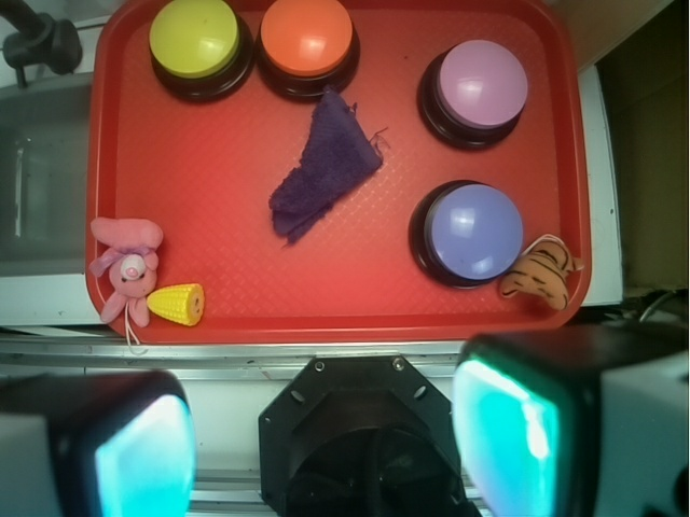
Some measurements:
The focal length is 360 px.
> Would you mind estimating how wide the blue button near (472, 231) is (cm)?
7.6 cm.
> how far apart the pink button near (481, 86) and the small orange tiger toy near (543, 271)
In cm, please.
14.9 cm.
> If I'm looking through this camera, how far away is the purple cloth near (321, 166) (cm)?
28.3 cm.
